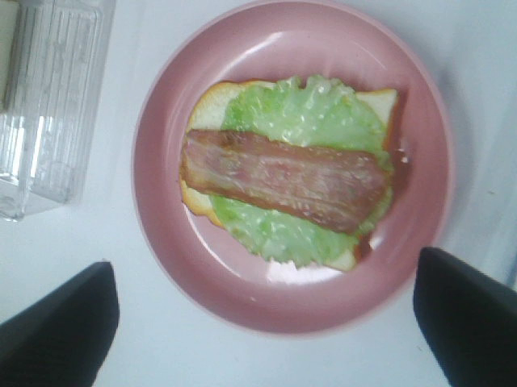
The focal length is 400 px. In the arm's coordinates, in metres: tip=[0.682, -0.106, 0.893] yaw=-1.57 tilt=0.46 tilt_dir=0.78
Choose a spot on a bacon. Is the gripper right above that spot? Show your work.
Bacon: at (329, 187)
Where the gripper would land: (321, 225)
Gap right in the picture ~ 0.005 m
Gap up in the picture ~ 0.022 m
Picture right, in the arm's axes = (cos(yaw), sin(yaw)) = (cos(-1.57), sin(-1.57)) = (0.001, -1.000)
Picture up, in the arm's axes = (-sin(yaw), cos(yaw)) = (1.000, 0.001)
Move = gap right * picture right + gap up * picture up = 0.005 * (0.001, -1.000) + 0.022 * (1.000, 0.001) = (0.022, -0.005) m
Goal = tip + move = (0.682, -0.106) + (0.022, -0.005) = (0.704, -0.111) m
Distance to move = sqrt(0.022**2 + (-0.005)**2) = 0.023 m
Lined up (within 0.02 m)? 0.023 >= 0.02, so no
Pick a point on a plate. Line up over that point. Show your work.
Plate: at (271, 40)
Where the gripper would land: (321, 225)
Gap right in the picture ~ -0.035 m
Gap up in the picture ~ 0.112 m
Picture right, in the arm's axes = (cos(yaw), sin(yaw)) = (cos(-1.57), sin(-1.57)) = (0.001, -1.000)
Picture up, in the arm's axes = (-sin(yaw), cos(yaw)) = (1.000, 0.001)
Move = gap right * picture right + gap up * picture up = -0.035 * (0.001, -1.000) + 0.112 * (1.000, 0.001) = (0.112, 0.035) m
Goal = tip + move = (0.682, -0.106) + (0.112, 0.035) = (0.794, -0.071) m
Distance to move = sqrt(0.112**2 + 0.035**2) = 0.117 m
Lined up to begin with (within 0.02 m)? 0.117 >= 0.02, so no
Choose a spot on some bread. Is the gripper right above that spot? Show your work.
Bread: at (207, 116)
Where the gripper would land: (321, 225)
Gap right in the picture ~ -0.077 m
Gap up in the picture ~ 0.065 m
Picture right, in the arm's axes = (cos(yaw), sin(yaw)) = (cos(-1.57), sin(-1.57)) = (0.001, -1.000)
Picture up, in the arm's axes = (-sin(yaw), cos(yaw)) = (1.000, 0.001)
Move = gap right * picture right + gap up * picture up = -0.077 * (0.001, -1.000) + 0.065 * (1.000, 0.001) = (0.065, 0.077) m
Goal = tip + move = (0.682, -0.106) + (0.065, 0.077) = (0.747, -0.029) m
Distance to move = sqrt(0.065**2 + 0.077**2) = 0.101 m
Lined up (within 0.02 m)? 0.101 >= 0.02, so no
